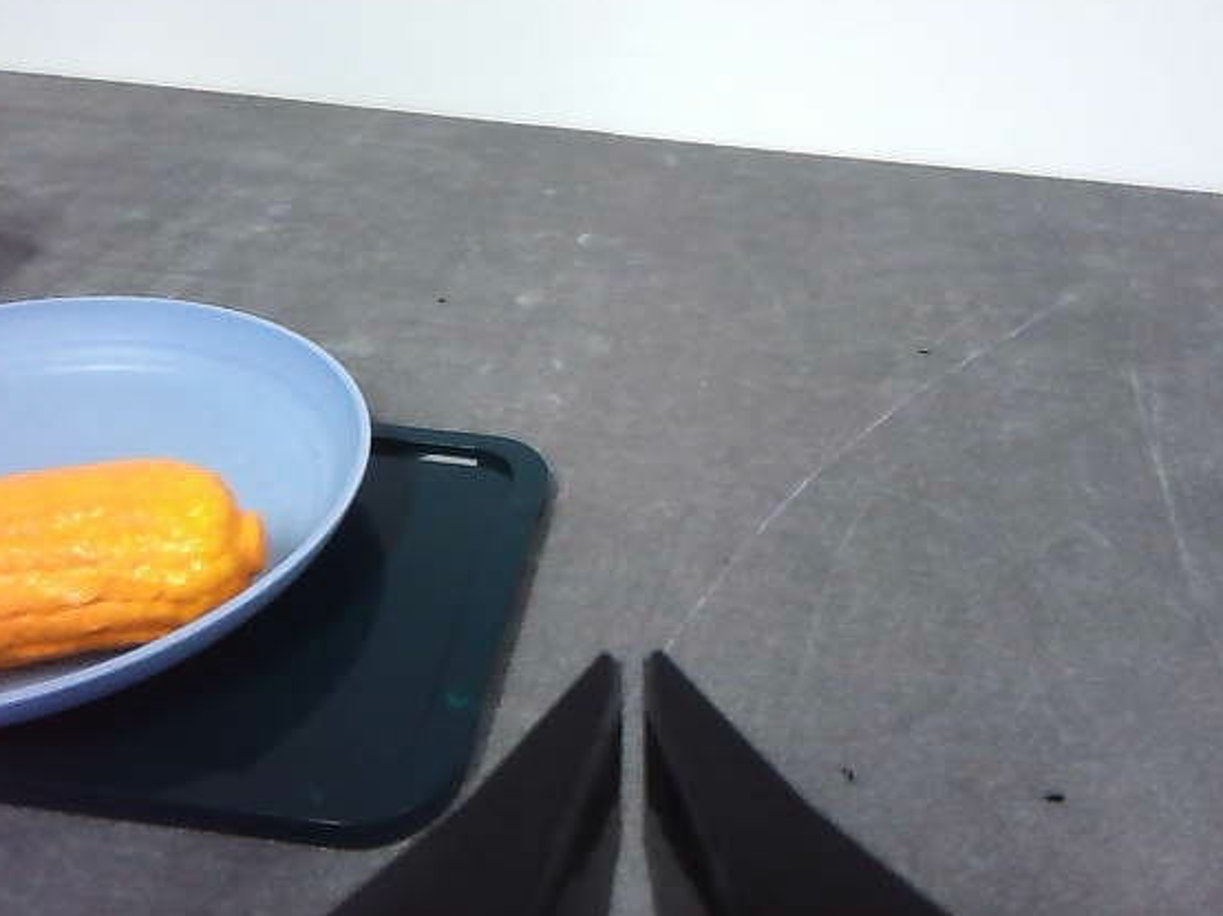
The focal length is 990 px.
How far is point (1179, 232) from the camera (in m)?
0.613
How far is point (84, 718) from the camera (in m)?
0.248
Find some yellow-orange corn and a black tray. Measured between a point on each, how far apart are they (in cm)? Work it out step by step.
Yellow-orange corn: pixel (82, 557), depth ≈ 23.8 cm
Black tray: pixel (327, 722), depth ≈ 25.2 cm
Difference across the image ≈ 6.9 cm
Depth difference = 25.2 - 23.8 = 1.4 cm
Straight-line distance = √(difference across the image² + depth difference²) = √(6.9² + 1.4²) = 7.0 cm
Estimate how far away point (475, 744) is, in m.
0.253
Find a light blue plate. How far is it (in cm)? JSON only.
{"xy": [51, 380], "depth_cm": 36.1}
